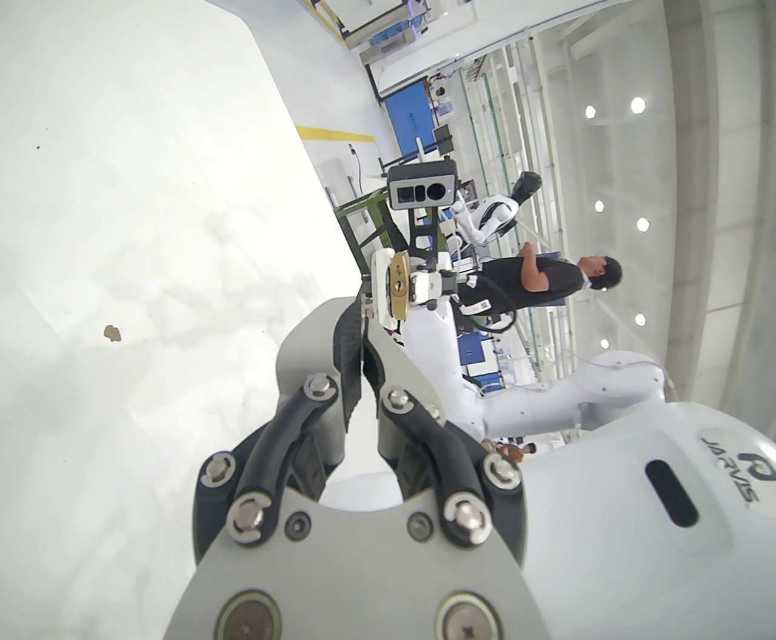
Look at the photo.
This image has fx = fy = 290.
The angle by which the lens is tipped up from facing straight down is 74°.
